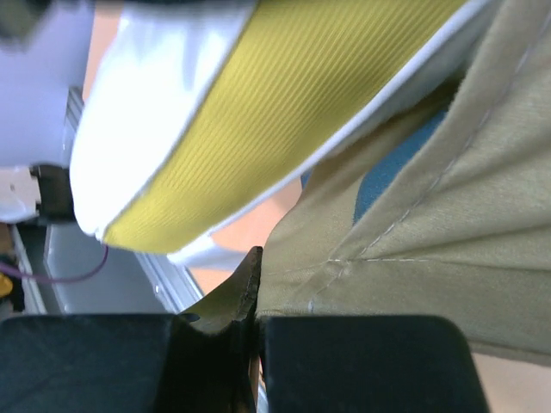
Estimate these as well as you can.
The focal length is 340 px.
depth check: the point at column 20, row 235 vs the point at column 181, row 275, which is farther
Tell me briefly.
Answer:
The point at column 20, row 235 lies farther out.
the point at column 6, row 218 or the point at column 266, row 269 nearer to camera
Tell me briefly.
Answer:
The point at column 266, row 269 sits closer.
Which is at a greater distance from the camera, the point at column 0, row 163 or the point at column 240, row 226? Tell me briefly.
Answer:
The point at column 0, row 163 is more distant.
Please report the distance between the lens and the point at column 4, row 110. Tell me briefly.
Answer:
That's 65.7cm.
